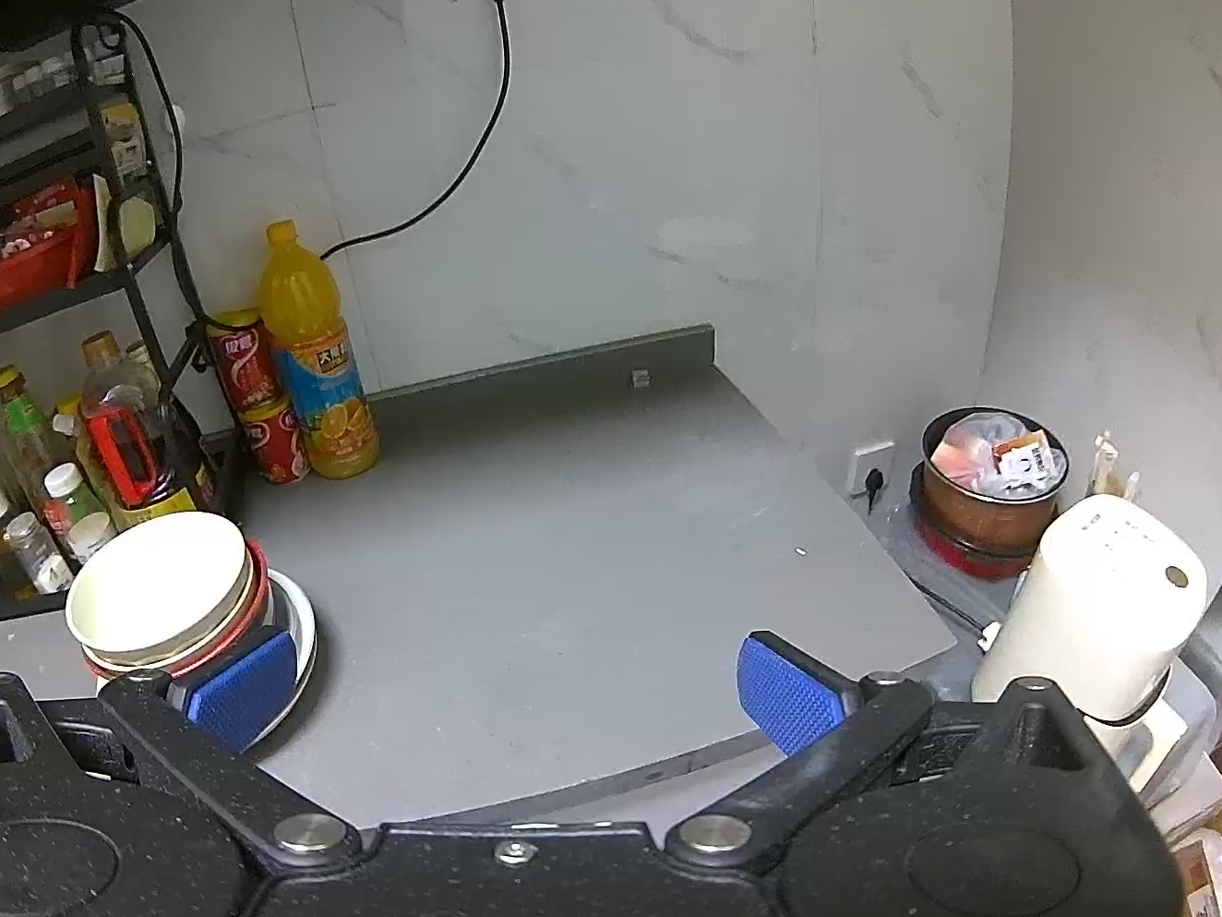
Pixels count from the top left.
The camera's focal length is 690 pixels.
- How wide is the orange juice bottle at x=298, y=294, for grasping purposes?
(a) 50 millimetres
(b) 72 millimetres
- b
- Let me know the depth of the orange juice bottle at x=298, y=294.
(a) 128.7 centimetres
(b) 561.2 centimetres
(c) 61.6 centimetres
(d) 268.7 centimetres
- c
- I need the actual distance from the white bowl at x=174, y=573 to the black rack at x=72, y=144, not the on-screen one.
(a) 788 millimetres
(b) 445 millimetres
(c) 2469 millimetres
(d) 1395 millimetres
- b
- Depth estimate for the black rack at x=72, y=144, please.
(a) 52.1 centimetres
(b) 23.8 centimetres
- a
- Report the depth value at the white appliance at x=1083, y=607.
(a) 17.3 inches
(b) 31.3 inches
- a
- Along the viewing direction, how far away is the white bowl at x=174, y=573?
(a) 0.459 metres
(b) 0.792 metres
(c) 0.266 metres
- a
